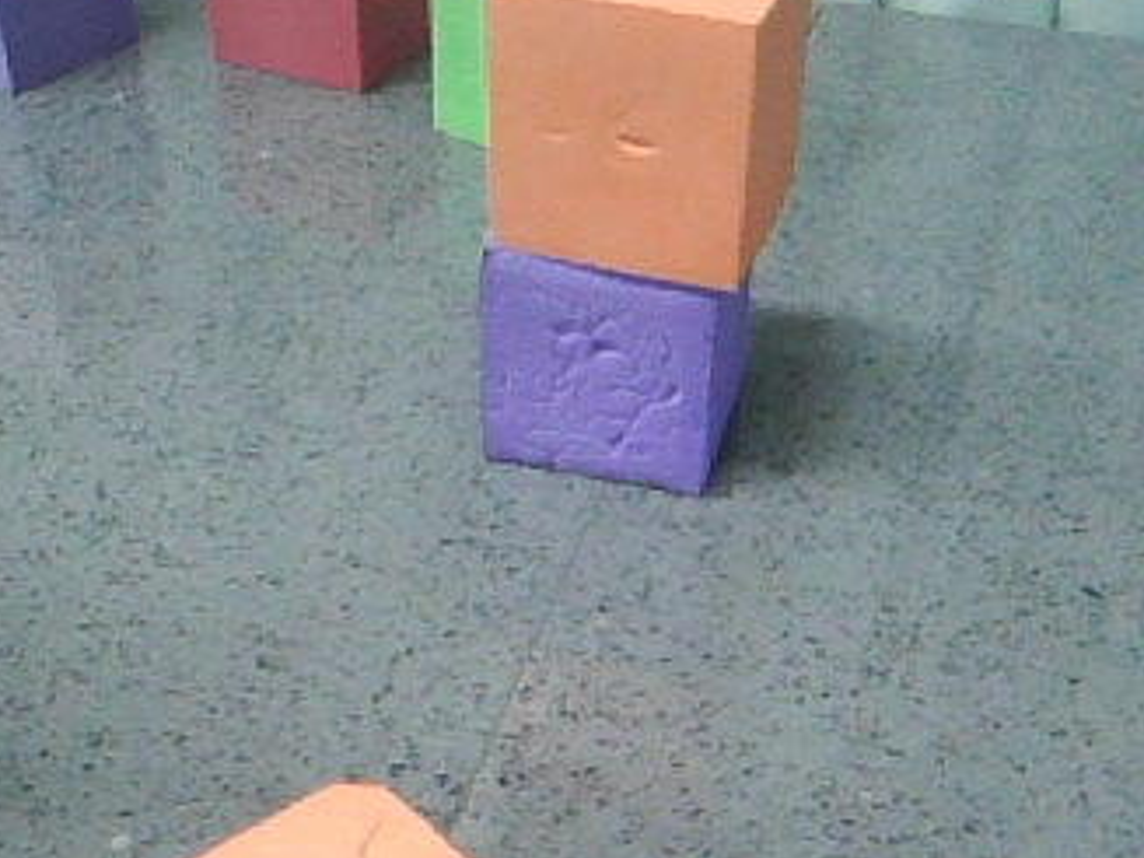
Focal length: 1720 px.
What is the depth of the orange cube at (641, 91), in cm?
39.6
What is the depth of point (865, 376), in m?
0.484
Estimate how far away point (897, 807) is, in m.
0.358
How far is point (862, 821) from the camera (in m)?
0.354
